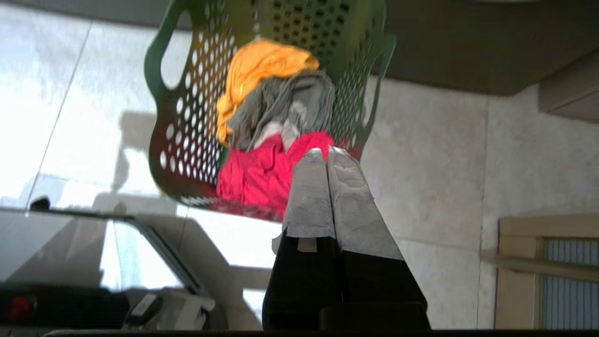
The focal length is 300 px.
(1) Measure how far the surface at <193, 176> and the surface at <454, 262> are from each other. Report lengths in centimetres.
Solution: 60.2 centimetres.
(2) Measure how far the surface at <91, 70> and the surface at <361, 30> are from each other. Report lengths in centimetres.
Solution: 63.0 centimetres.
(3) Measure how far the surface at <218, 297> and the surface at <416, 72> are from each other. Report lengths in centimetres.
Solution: 67.0 centimetres.
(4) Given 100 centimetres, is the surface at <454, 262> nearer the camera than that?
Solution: Yes.
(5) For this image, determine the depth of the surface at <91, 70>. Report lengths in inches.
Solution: 27.9 inches.
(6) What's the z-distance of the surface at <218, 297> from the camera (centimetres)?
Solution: 61.7 centimetres.
